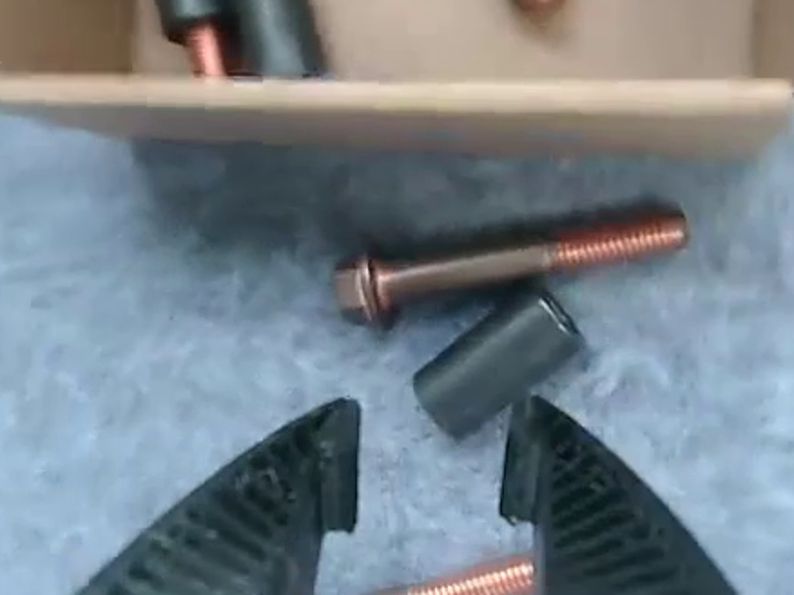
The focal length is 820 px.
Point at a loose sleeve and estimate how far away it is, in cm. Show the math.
Pixel: (495, 361)
Opposite edges: (432, 419), (560, 307)
Span in pixels = √((560 − 432)² + (419 − 307)²) = 170 px
Actual span ≈ 3.5 cm
Depth = focal length × actual span / span in pixels = 820 × 3.5 / 170 = 16.9 cm
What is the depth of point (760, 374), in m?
0.168
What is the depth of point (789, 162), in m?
0.168
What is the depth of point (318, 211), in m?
0.194
